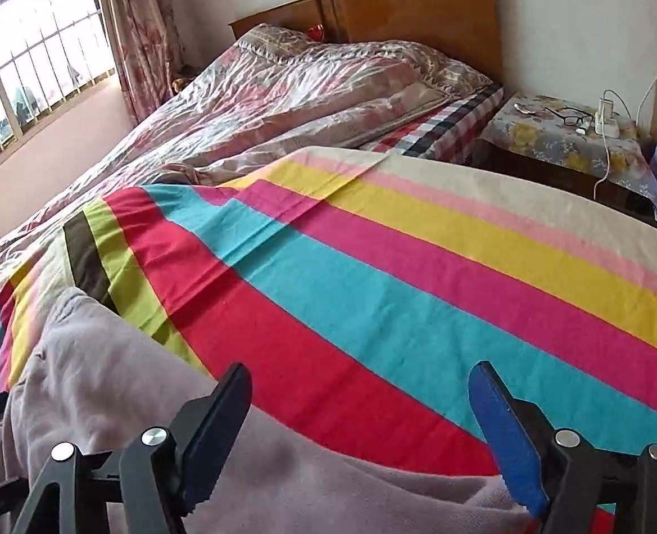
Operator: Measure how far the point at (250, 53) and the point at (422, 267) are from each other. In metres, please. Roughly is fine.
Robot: Straight line: 1.59 metres.
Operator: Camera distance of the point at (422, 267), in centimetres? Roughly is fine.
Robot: Its depth is about 23 centimetres.
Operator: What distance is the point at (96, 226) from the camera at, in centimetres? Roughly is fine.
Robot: It's about 41 centimetres away.
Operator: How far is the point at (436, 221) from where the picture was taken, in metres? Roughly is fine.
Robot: 0.26 metres, roughly.
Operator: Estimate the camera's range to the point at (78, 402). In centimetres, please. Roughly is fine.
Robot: 15 centimetres.
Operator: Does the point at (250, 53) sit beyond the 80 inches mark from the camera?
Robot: nope
